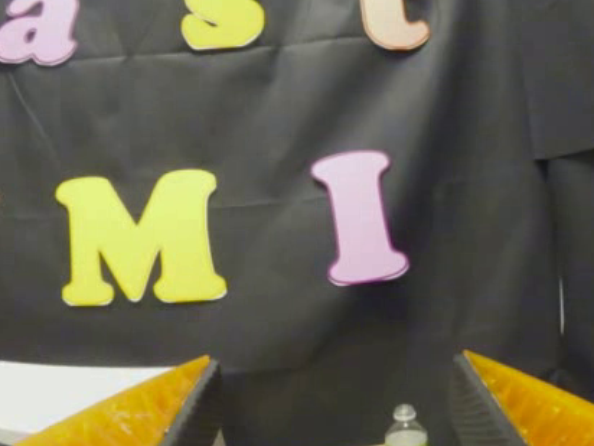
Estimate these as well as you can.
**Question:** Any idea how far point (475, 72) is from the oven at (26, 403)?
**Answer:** Around 115.9 cm.

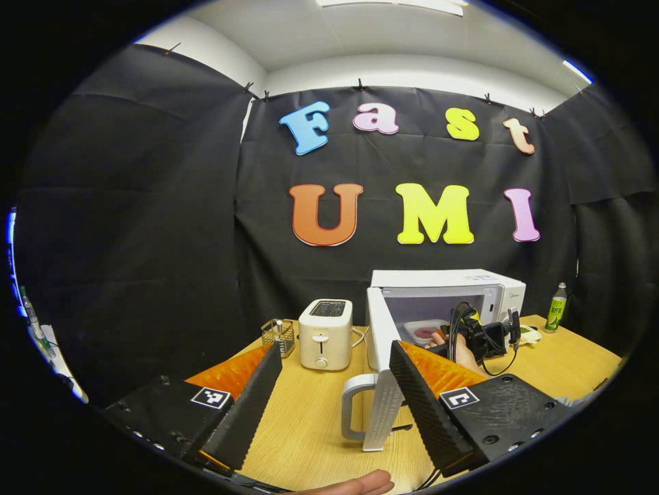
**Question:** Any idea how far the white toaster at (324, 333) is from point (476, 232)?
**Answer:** Around 78.4 cm.

